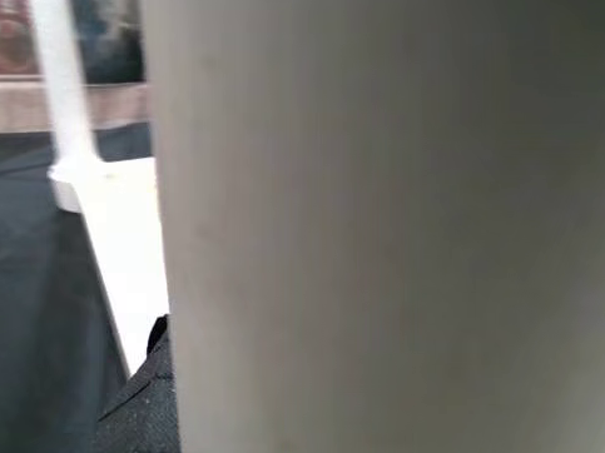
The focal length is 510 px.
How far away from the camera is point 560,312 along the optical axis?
0.153ft

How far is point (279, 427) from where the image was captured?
0.053 m

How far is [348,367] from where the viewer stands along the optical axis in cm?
4.8

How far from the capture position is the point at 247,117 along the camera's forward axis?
4.2 centimetres

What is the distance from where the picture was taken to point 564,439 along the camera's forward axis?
0.055 metres

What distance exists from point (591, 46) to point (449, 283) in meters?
0.021

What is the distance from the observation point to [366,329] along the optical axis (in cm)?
4.7

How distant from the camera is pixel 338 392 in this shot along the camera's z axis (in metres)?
0.050

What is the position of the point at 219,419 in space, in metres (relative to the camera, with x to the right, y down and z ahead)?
(-0.010, 0.022, 0.056)

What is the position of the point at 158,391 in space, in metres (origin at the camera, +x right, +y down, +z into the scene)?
(-0.020, 0.022, 0.067)

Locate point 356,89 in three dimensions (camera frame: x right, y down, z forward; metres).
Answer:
(0.004, -0.011, 0.040)

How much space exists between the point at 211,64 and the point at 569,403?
4.8 cm

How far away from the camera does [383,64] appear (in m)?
0.039

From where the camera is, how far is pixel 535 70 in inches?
1.54

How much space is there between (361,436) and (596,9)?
0.043m
